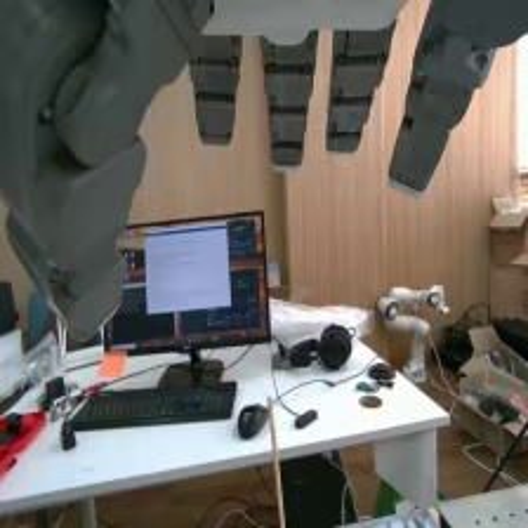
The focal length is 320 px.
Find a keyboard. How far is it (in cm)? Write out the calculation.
Location: (109, 408)
Opposite edges: (78, 413), (235, 400)
Size in pixels = √((235 - 78)² + (413 - 400)²) = 158 px
True size ≈ 43.6 cm
Depth = focal length · true size / size in pixels = 320 · 43.6 / 158 = 88.3 cm
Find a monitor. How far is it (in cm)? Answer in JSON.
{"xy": [192, 286], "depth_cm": 104.5}
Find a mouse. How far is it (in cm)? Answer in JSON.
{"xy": [251, 420], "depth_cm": 75.5}
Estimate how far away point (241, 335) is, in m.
1.035
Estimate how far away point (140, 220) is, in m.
2.664
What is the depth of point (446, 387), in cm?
262.6
